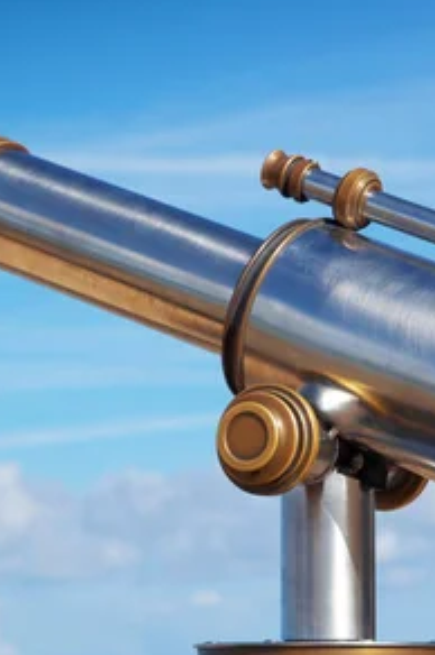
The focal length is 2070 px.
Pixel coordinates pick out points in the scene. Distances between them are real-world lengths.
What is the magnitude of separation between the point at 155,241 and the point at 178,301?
0.26 feet

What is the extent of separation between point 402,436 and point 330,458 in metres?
0.08

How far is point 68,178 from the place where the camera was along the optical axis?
253 centimetres

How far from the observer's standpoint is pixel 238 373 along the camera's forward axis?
2334mm

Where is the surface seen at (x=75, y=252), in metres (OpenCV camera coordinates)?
(-0.17, -0.09, 2.47)

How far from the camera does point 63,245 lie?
8.11 ft

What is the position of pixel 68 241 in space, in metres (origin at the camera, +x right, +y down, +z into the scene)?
(-0.18, -0.10, 2.47)

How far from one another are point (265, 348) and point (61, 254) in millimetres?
324

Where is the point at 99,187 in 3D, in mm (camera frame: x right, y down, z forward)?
(-141, -168, 2507)

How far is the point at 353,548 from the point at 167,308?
1.24 feet

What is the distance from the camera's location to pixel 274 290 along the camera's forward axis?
2301 mm

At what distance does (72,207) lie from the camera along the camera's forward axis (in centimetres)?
248

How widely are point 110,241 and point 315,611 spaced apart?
52cm

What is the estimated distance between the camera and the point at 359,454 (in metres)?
2.26

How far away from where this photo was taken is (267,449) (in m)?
2.11

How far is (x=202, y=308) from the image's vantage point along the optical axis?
2.37m

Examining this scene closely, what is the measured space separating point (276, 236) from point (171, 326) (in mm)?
168

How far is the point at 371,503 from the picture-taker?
7.45 ft
